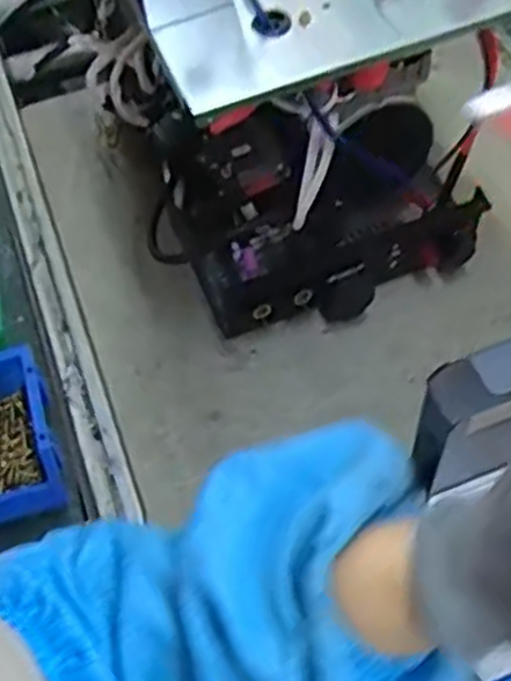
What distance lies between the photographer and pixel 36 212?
101.9 cm

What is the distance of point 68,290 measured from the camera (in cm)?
95.6

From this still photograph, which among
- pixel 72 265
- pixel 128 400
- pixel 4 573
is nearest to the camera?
pixel 4 573

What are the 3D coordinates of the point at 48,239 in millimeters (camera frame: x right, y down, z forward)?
(-253, -121, 993)

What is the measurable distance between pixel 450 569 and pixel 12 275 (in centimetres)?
80.7

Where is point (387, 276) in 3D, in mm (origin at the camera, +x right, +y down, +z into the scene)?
(146, -69, 905)

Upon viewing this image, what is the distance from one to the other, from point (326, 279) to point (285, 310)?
5.9 centimetres

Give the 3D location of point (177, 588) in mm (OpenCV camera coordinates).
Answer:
(-29, 94, 294)

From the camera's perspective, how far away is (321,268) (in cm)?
83.7

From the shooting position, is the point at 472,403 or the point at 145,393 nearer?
the point at 472,403

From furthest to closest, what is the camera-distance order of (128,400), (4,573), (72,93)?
(72,93), (128,400), (4,573)

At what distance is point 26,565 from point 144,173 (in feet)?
2.42

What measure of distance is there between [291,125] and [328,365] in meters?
0.26

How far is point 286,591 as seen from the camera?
0.27 meters

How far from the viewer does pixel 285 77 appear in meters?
0.63

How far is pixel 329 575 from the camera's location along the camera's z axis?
0.28 meters

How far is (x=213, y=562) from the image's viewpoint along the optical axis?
29.2 cm

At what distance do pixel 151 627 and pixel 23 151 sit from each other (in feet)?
2.94

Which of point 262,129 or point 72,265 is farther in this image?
point 72,265

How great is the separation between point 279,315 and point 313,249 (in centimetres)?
8.9

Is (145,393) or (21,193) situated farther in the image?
(21,193)

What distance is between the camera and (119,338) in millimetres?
891

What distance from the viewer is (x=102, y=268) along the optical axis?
97.4cm
